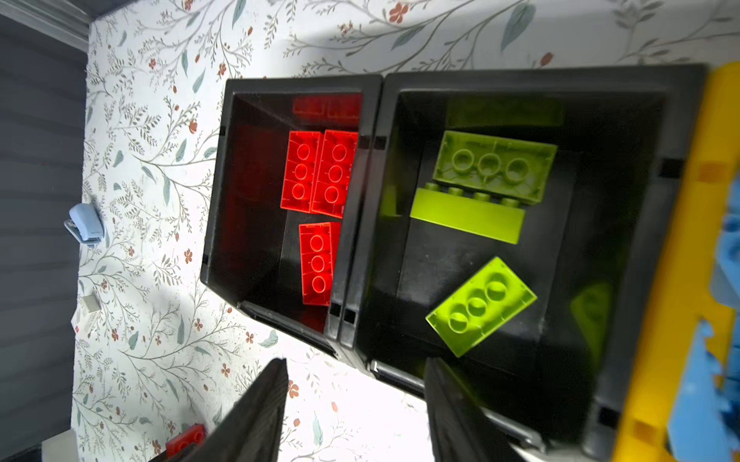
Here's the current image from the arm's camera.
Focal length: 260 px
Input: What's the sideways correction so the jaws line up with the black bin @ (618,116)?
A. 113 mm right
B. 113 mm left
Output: A
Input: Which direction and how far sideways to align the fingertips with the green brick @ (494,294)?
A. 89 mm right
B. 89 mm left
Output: A
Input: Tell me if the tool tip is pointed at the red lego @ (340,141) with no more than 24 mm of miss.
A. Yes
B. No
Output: B
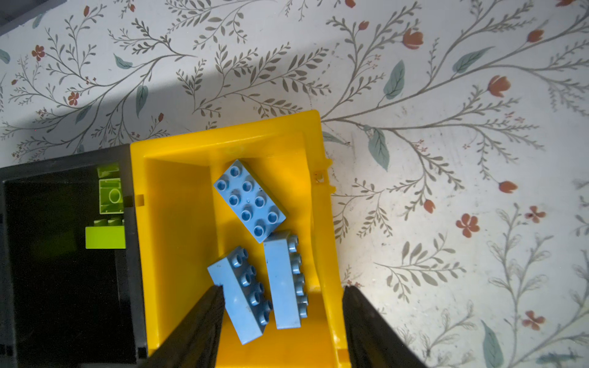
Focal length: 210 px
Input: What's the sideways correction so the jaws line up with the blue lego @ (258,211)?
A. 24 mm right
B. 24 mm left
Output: B
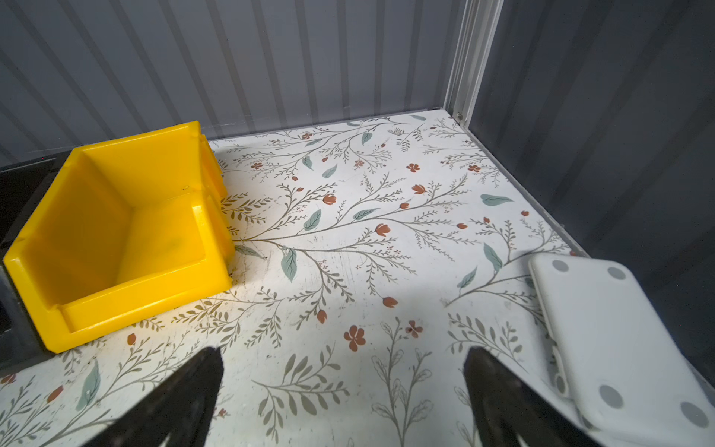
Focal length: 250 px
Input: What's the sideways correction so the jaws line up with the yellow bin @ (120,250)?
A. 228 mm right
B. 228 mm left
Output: B
